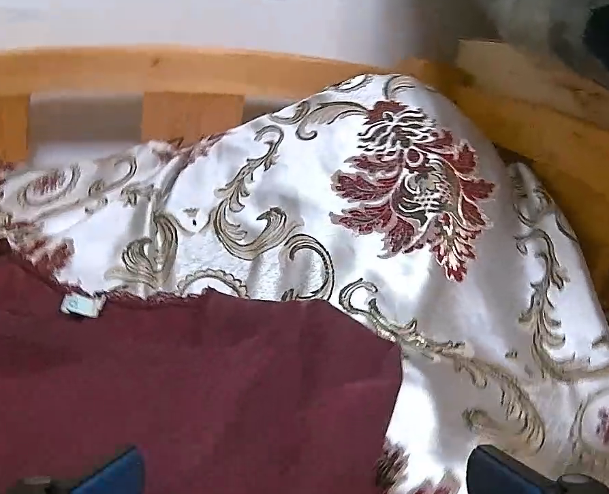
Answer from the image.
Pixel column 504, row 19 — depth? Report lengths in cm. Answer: about 46.0 centimeters
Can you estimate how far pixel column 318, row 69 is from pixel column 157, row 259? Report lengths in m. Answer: about 0.335 meters
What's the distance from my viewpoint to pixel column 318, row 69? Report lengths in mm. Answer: about 589 millimeters
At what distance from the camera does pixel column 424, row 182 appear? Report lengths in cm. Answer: about 41.1 centimeters
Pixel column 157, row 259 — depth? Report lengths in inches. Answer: about 14.9 inches
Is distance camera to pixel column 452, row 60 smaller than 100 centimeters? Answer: yes
